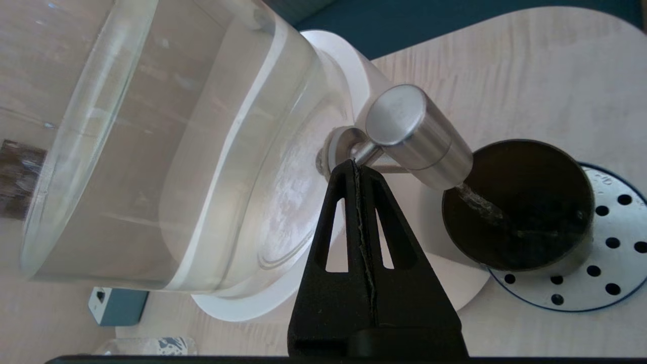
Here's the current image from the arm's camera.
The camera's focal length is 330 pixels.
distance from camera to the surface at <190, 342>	62.5 cm
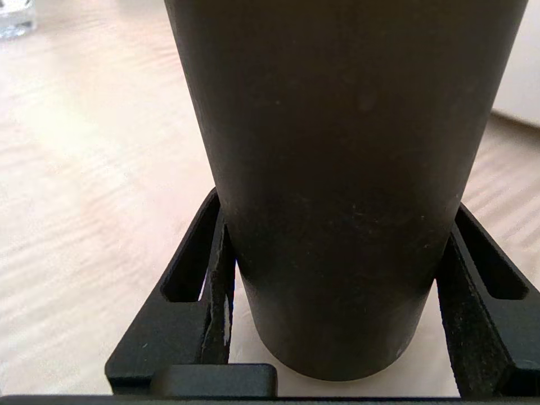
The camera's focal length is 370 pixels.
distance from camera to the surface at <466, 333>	8.8 cm
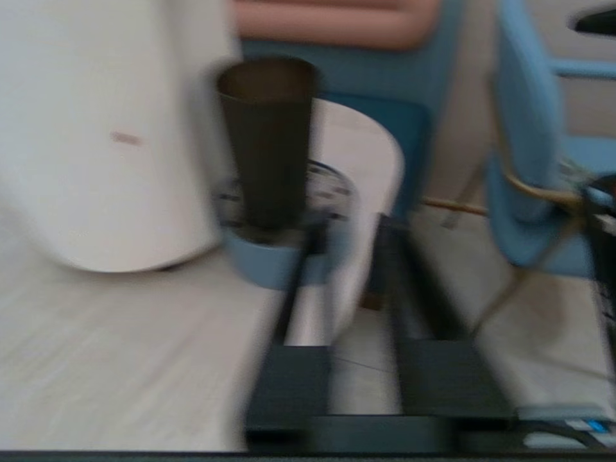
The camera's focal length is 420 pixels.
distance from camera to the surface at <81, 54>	23.8 cm
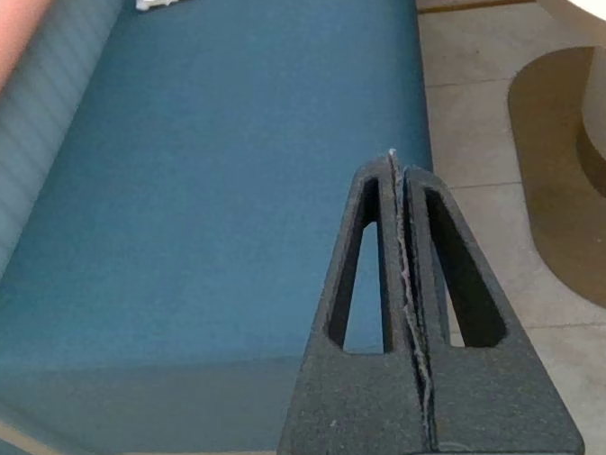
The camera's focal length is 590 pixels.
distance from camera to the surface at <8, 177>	78.6 cm
